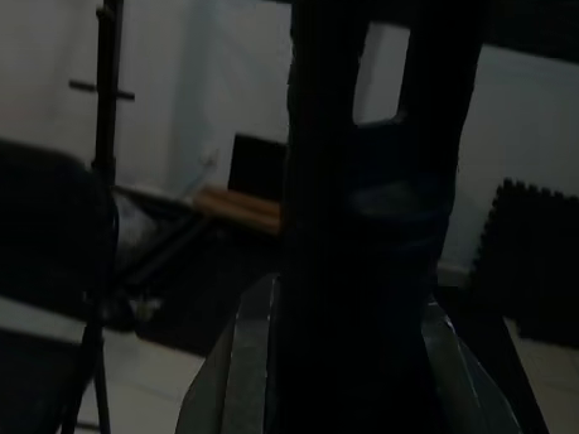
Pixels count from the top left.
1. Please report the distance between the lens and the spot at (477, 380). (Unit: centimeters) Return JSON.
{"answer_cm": 7.2}
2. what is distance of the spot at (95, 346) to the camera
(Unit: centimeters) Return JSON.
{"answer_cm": 86.9}
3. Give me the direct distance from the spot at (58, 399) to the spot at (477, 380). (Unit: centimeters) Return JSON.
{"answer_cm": 88.5}
